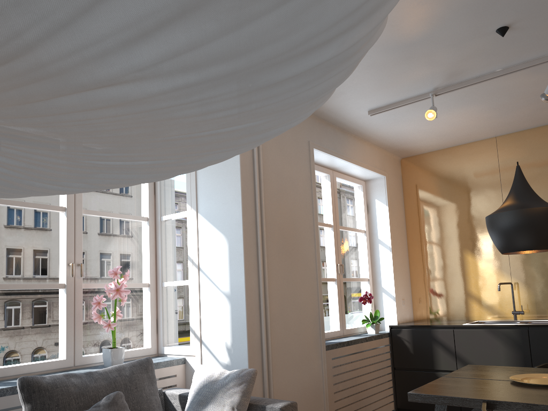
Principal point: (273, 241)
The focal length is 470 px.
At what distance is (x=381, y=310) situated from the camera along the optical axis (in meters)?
5.14

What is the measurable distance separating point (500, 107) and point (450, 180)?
1.17 metres

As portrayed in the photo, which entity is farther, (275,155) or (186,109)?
(275,155)

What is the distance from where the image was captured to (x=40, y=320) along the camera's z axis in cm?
4691

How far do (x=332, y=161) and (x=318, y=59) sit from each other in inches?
157

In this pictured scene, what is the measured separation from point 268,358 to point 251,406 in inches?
27.2

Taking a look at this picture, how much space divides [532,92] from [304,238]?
2.23 metres

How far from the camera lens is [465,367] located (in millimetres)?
3281

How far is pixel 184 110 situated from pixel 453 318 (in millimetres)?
5056

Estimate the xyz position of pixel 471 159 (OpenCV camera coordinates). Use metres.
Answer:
(2.13, -0.88, 5.11)

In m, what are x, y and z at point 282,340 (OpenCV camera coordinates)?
(0.06, 0.73, 3.47)

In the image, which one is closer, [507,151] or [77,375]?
[77,375]

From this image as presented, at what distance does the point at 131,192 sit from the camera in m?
52.1

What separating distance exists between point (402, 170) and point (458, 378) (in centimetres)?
319

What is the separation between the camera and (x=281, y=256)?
3580 mm

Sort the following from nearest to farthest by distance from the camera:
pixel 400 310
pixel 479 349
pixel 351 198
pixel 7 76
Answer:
pixel 7 76 → pixel 479 349 → pixel 400 310 → pixel 351 198

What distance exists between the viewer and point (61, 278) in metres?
31.1

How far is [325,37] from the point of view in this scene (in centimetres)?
55

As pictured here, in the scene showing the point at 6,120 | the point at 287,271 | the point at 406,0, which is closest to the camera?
the point at 6,120

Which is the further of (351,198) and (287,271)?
(351,198)

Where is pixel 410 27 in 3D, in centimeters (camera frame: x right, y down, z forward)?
(82, -128, 283)

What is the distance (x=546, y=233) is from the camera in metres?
2.58

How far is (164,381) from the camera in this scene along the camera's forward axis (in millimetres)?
3371
